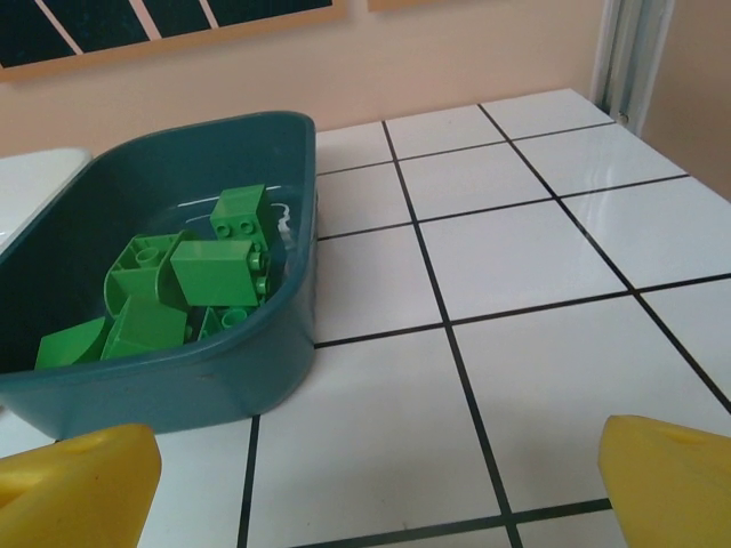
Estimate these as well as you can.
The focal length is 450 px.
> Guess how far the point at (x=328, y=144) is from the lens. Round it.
44 cm
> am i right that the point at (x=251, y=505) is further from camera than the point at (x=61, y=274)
nope
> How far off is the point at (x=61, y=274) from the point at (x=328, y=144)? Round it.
26 cm
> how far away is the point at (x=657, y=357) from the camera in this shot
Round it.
20 cm
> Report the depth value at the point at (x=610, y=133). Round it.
38 cm
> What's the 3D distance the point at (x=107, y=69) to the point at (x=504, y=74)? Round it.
38 cm
